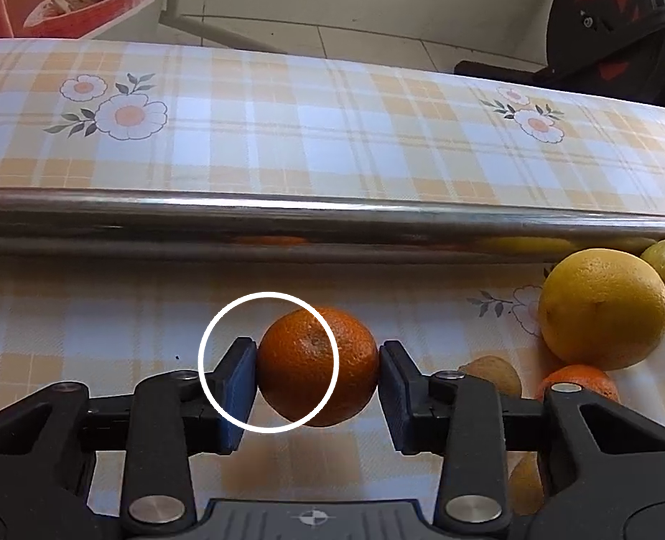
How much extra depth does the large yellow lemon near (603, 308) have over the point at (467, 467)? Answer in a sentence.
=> The large yellow lemon near (603, 308) is farther by 12.3 cm.
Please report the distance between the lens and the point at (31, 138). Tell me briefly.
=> 23.3 cm, roughly.
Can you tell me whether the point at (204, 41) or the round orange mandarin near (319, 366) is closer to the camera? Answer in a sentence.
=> I'd say the round orange mandarin near (319, 366).
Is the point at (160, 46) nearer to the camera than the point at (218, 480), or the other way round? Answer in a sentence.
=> The nearer one is the point at (218, 480).
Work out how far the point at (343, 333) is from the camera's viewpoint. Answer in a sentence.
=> Its depth is about 13.6 cm.
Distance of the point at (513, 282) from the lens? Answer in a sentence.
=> That's 25.0 cm.
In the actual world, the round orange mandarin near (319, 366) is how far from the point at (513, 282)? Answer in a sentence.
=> My estimate is 15.1 cm.
